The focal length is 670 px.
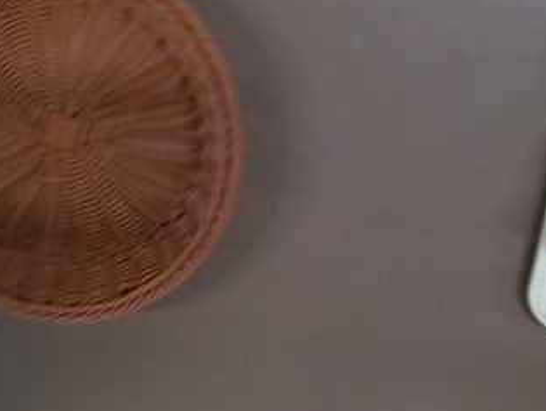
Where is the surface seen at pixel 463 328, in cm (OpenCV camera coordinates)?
(15.2, 9.9, 57.3)

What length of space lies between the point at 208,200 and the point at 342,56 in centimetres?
14.9

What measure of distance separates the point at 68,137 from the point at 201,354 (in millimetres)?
220

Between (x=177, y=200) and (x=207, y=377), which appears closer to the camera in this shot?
(x=177, y=200)

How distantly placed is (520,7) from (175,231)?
0.303 m

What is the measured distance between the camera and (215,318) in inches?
22.86

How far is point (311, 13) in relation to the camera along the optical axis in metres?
0.506

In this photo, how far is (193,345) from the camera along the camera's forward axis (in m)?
0.589

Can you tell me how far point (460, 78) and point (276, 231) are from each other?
18.3 centimetres

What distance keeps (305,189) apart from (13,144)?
242 millimetres

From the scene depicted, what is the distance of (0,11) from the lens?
1.622 feet

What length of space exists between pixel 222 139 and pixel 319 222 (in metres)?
0.118

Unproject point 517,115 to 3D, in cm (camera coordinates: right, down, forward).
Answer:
(18.0, -6.8, 52.3)

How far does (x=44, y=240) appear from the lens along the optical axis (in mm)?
553

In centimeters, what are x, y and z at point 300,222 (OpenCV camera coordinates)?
(2.1, 1.3, 55.3)

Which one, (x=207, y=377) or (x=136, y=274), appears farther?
(x=207, y=377)

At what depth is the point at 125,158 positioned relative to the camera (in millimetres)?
530

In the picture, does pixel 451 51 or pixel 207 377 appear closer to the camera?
pixel 451 51

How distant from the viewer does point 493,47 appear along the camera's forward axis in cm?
50.9

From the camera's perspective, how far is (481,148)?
0.531 m

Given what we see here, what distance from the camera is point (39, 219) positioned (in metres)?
0.548
